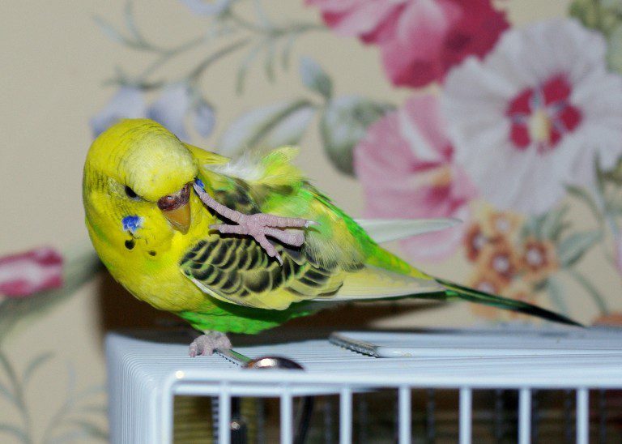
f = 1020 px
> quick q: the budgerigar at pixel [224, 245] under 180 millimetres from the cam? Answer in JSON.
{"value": false}
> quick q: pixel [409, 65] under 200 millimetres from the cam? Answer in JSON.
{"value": false}
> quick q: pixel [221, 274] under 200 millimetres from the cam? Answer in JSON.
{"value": false}
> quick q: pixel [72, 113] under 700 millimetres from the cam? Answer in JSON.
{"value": true}
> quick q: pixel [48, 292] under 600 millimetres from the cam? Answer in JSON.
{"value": true}
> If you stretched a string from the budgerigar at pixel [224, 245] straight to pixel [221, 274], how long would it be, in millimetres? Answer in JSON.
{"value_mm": 10}
